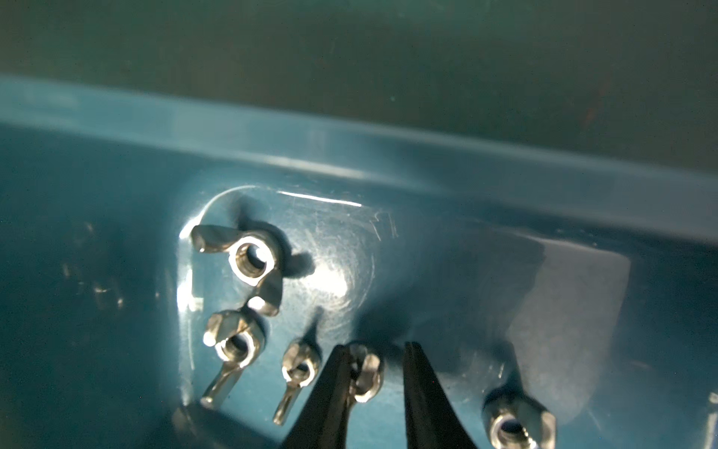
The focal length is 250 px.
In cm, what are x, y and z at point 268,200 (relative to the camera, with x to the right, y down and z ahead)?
(-3.7, -0.8, 10.3)

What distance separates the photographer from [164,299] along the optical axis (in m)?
0.11

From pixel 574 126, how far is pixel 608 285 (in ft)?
0.18

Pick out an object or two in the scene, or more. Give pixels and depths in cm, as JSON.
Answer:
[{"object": "wing nut", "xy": [364, 372], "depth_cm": 9.1}]

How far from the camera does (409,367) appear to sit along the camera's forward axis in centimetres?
8.1

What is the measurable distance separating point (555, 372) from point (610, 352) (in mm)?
21

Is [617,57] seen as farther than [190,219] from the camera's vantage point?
No

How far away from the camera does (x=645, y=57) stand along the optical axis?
0.263 feet

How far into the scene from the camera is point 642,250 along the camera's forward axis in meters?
0.09

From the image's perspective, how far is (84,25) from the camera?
4.09 inches

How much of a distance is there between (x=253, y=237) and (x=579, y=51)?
130 millimetres

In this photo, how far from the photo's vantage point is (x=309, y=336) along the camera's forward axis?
110mm

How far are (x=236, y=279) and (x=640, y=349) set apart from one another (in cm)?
15.9

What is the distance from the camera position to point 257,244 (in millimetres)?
101

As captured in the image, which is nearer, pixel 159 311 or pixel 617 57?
pixel 617 57

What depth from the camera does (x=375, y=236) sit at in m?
0.10

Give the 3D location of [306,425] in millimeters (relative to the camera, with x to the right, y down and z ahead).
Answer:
(-13, 49, 65)
